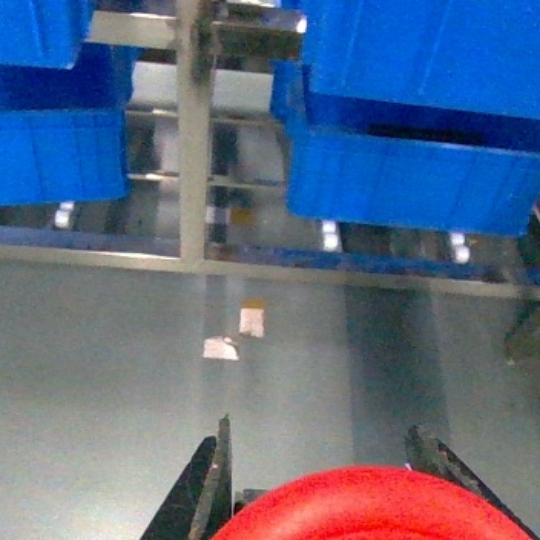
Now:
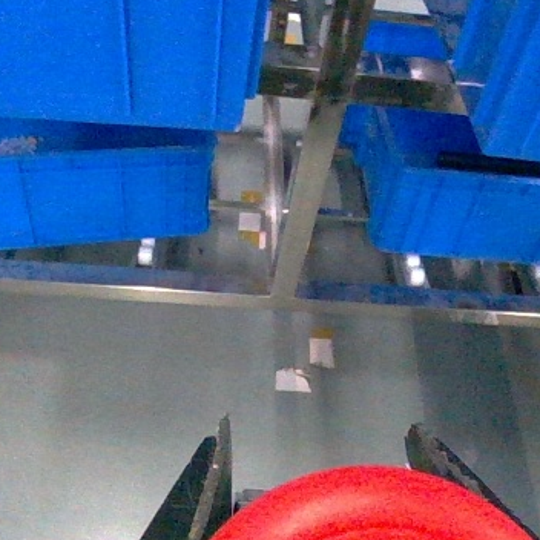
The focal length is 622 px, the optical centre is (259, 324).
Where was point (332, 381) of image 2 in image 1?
[260, 349]
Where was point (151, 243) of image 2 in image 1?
[69, 206]
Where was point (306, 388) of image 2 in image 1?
[233, 356]
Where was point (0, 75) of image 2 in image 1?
out of view
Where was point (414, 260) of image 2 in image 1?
[332, 225]
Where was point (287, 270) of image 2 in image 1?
[191, 230]
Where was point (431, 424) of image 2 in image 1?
[356, 391]
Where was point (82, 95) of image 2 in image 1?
out of view
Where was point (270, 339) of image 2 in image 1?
[202, 308]
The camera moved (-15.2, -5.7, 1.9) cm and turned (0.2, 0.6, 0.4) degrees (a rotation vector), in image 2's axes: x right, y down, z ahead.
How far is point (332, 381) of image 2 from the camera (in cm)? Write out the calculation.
Match in image 1: (260, 349)
Lens distortion: small
With the camera's turn undone = (260, 349) rotated by (-0.2, -0.6, -0.4) degrees = (254, 351)
Disparity in x = 254 - 332 = -78 px
Pixels from centre = 254 - 259 = -5 px
Depth = (focal length × move right - pixels from centre × move ahead) / disparity = (622 × (-15.2) - (-5) × 1.9) / (-78) = (-9454.4 - (-9.5)) / (-78) = -9444.9 / (-78) = 121.1 cm
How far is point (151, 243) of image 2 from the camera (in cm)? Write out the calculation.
Match in image 1: (69, 206)
Lens distortion: small
With the camera's turn undone = (69, 206) rotated by (-0.2, -0.6, -0.4) degrees = (61, 209)
Disparity in x = 61 - 151 = -90 px
Pixels from centre = 61 - 259 = -198 px
Depth = (focal length × move right - pixels from centre × move ahead) / disparity = (622 × (-15.2) - (-198) × 1.9) / (-90) = (-9454.4 - (-376.2)) / (-90) = -9078.2 / (-90) = 100.9 cm
